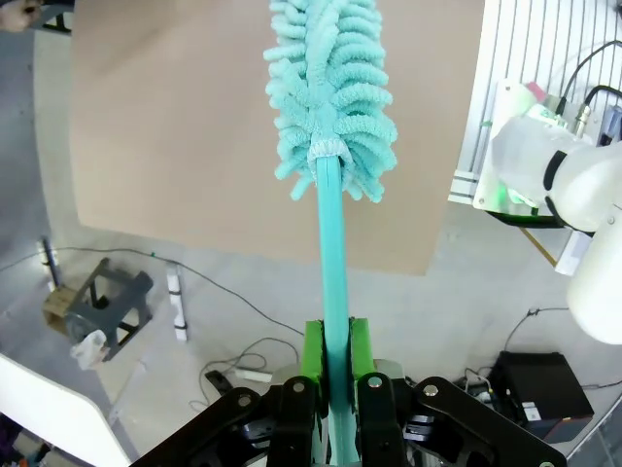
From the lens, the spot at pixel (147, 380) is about 2.1 m away.
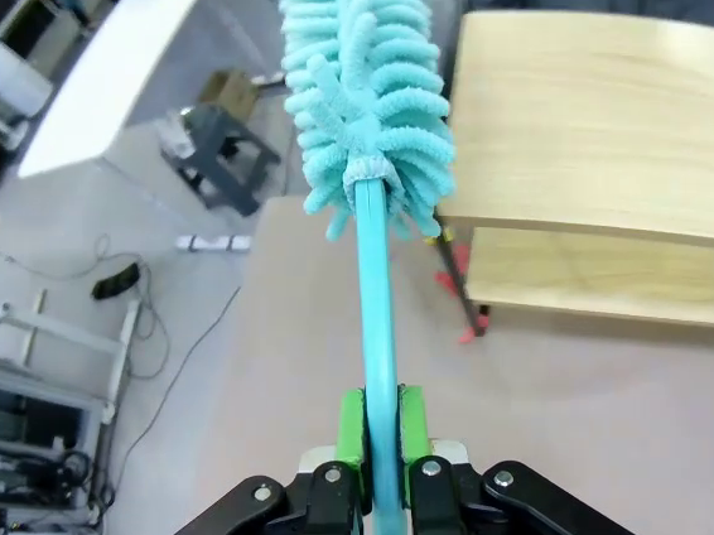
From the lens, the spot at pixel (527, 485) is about 0.1 m away.
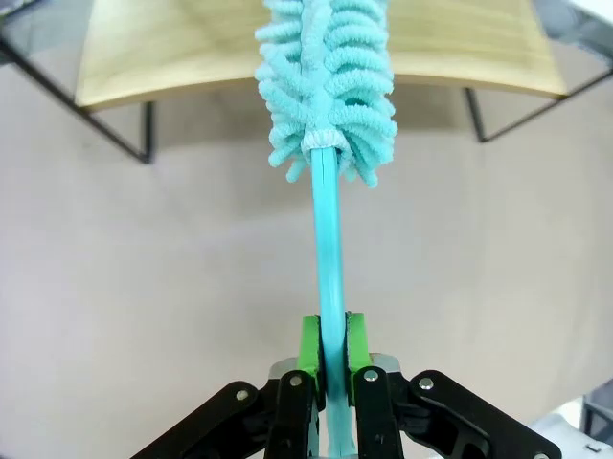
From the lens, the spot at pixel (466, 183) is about 0.4 m away.
